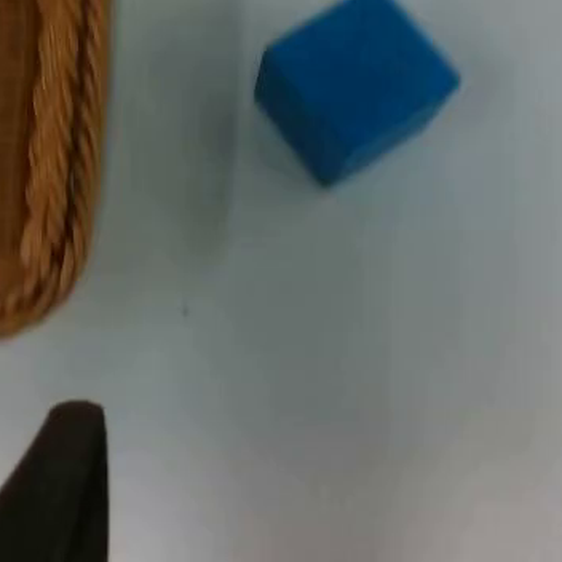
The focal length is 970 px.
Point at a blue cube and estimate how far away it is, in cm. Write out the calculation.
Location: (358, 82)
Opposite edges: (282, 134), (421, 30)
Size in pixels = sqrt((421 - 282)**2 + (134 - 30)**2) = 174 px
True size ~ 6.4 cm
Depth = focal length * true size / size in pixels = 970 * 6.4 / 174 = 35.7 cm
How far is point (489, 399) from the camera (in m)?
0.36
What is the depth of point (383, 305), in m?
0.37
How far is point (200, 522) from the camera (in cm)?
34.6
